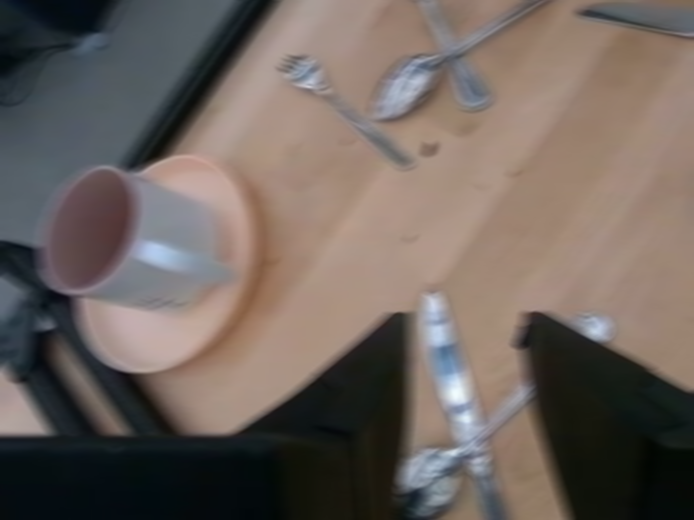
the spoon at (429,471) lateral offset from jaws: Left: 3 millimeters
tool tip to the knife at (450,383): 215 millimeters
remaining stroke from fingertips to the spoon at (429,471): 139 millimeters
